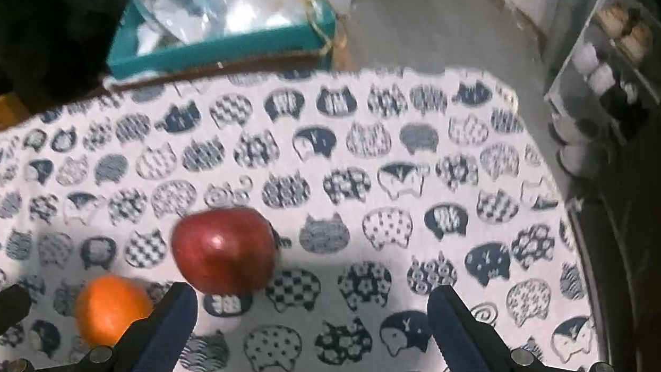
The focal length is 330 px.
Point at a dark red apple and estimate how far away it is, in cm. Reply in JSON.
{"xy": [224, 250], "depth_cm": 19.5}
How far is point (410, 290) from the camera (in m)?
0.239
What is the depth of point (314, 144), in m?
0.302
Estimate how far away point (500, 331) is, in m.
0.211
